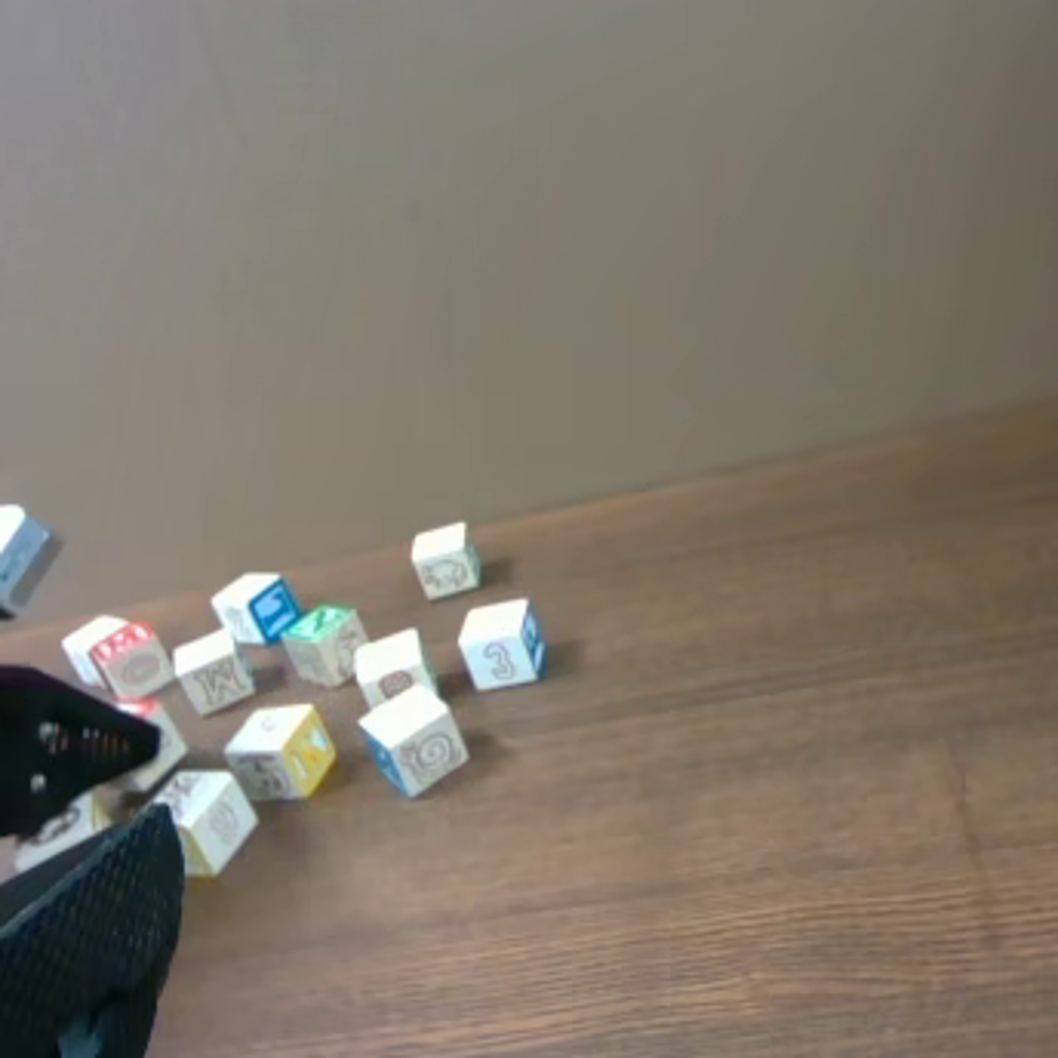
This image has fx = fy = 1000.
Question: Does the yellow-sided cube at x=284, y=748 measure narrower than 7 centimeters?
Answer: yes

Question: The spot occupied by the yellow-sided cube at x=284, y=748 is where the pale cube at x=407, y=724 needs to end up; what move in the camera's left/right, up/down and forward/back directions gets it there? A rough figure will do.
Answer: left by 5 centimeters, down by 1 centimeter, forward by 1 centimeter

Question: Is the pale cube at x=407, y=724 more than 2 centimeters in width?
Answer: yes

